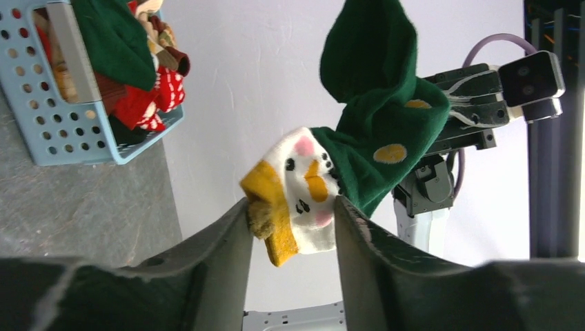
Do you see a red sock anywhere?

Yes.

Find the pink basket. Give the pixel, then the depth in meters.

I don't see any pink basket in this image.

Can you see a green sock?

Yes.

